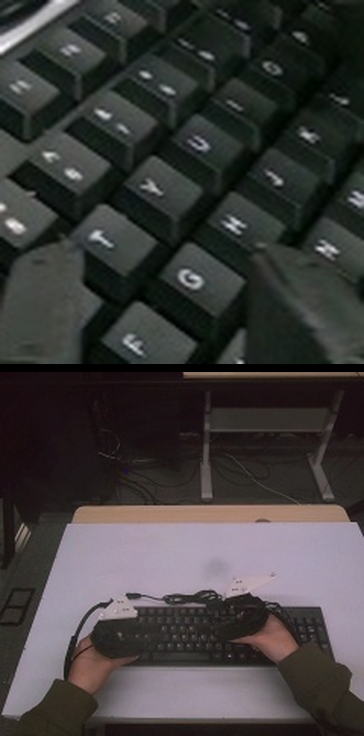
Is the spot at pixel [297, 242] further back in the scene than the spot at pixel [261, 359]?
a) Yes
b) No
a)
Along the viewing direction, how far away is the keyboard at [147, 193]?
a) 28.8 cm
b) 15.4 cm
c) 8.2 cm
b)
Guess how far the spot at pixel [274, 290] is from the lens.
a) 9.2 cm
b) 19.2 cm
a)
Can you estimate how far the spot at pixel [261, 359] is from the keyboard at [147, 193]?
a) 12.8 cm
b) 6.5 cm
b)
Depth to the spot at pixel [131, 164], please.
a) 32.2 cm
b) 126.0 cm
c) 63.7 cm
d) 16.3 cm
d)
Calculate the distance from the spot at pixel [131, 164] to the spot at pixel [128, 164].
0.1 cm
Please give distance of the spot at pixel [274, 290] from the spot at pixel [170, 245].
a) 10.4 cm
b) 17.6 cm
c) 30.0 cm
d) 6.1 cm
d)
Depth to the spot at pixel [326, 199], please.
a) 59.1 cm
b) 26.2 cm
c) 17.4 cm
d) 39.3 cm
c)
